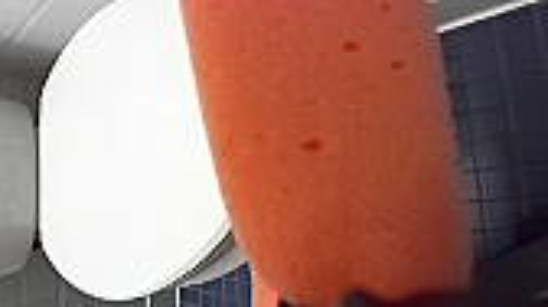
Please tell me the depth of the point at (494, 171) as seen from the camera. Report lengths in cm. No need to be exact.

Roughly 49 cm from the viewpoint.

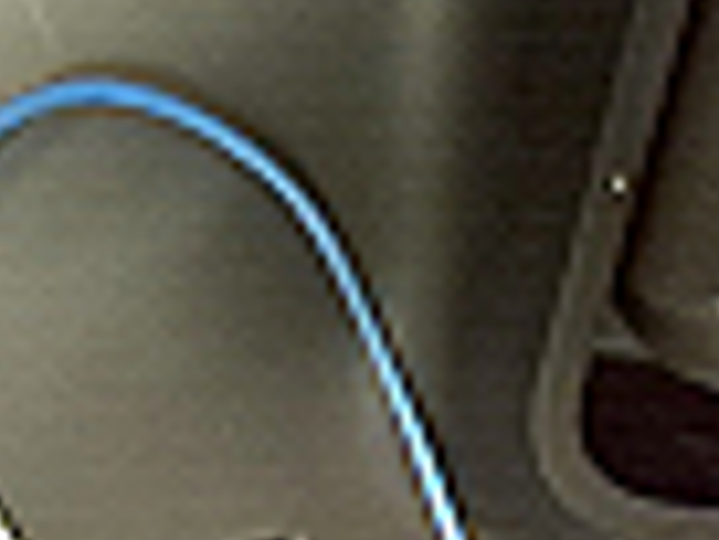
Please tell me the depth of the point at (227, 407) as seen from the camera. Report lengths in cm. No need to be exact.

Roughly 21 cm from the viewpoint.

